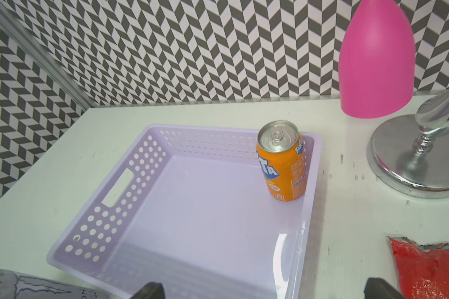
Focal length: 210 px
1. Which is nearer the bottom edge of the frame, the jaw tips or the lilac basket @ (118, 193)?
the jaw tips
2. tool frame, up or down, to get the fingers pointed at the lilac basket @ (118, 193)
down
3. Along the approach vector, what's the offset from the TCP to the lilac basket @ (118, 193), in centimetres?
29.3
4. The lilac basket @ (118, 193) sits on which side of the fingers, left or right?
left
